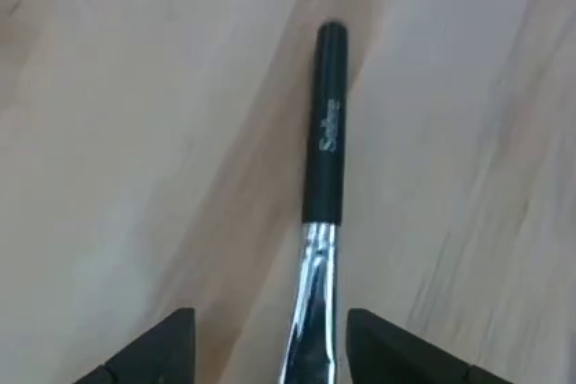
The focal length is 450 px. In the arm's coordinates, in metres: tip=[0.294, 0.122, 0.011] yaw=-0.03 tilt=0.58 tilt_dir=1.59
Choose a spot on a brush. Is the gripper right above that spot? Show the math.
Brush: at (311, 276)
Going straight down, the gripper lands at: (270, 335)
Gap right in the picture ≈ 0.012 m
Gap up in the picture ≈ 0.017 m
Picture right, in the arm's axes = (cos(yaw), sin(yaw)) = (cos(-0.03), sin(-0.03)) = (1.000, -0.030)
Picture up, in the arm's axes = (-sin(yaw), cos(yaw)) = (0.030, 1.000)
Move = gap right * picture right + gap up * picture up = 0.012 * (1.000, -0.030) + 0.017 * (0.030, 1.000) = (0.013, 0.017) m
Target = tip + move = (0.294, 0.122) + (0.013, 0.017) = (0.307, 0.139) m
Distance to move = sqrt(0.013^2 + 0.017^2) = 0.021 m
Lined up (within 0.02 m)? 0.021 >= 0.02, so no
